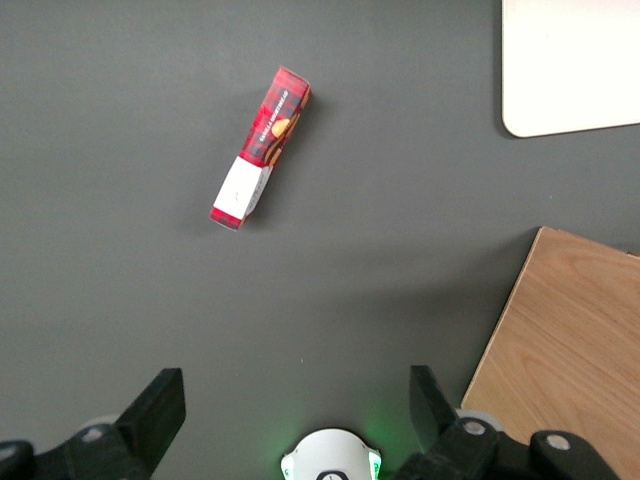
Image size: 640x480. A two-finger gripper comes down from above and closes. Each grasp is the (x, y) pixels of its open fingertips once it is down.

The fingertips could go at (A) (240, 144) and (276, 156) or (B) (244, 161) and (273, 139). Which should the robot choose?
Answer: A

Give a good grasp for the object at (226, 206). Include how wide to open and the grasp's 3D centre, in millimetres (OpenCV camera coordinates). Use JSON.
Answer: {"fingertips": [[239, 142], [277, 162]], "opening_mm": 56, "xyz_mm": [-86, -123, 515]}

